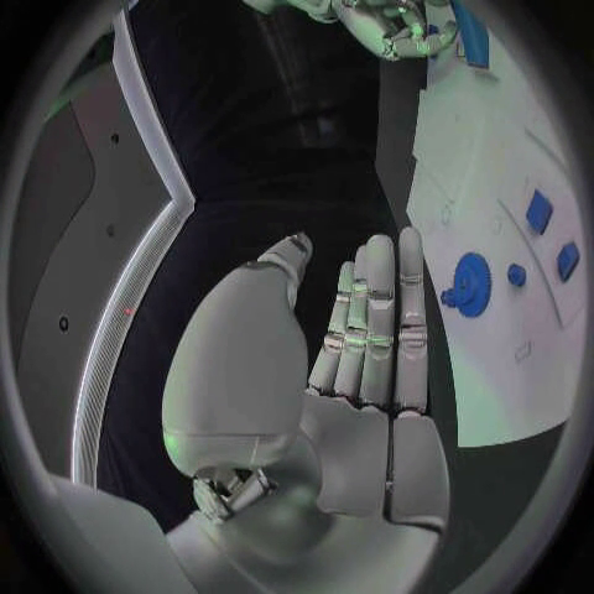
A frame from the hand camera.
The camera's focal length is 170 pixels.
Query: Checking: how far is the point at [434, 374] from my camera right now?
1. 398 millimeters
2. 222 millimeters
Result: 2.
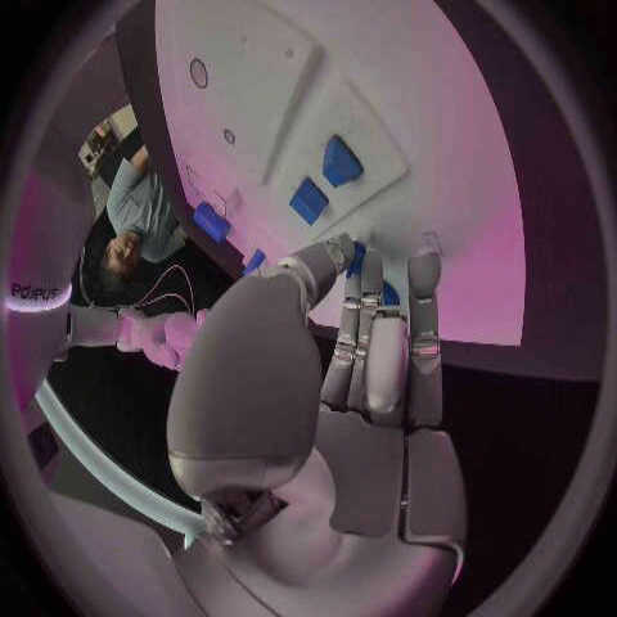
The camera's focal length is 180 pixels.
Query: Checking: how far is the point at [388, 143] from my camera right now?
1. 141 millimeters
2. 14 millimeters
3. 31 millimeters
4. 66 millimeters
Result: 4.
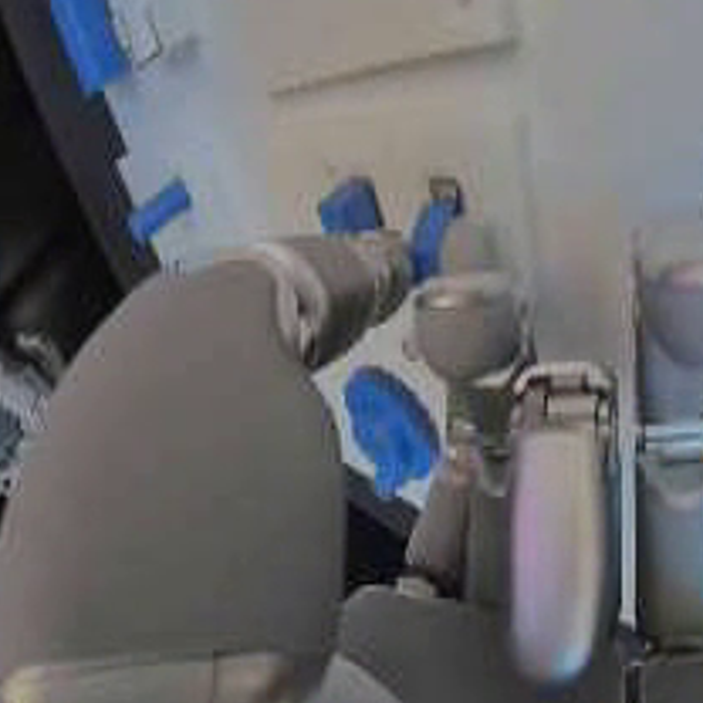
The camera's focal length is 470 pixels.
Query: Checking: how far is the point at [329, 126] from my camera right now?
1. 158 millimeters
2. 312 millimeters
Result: 1.
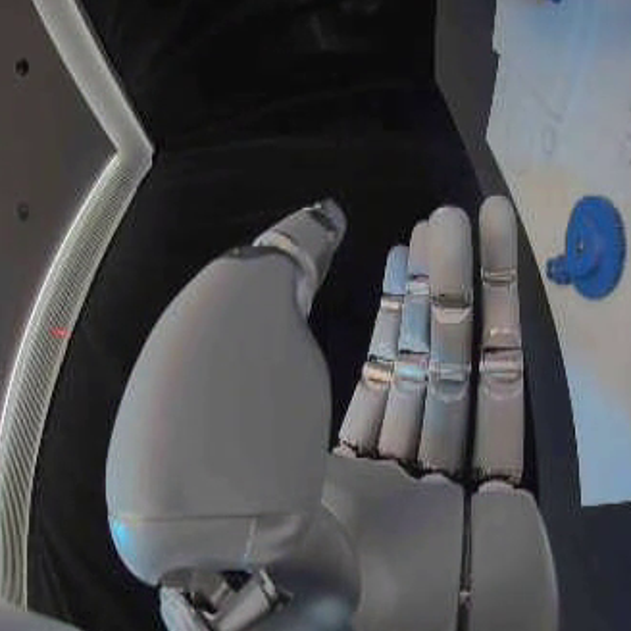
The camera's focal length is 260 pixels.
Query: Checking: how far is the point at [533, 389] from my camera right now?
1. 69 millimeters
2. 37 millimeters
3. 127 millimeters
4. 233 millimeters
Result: 4.
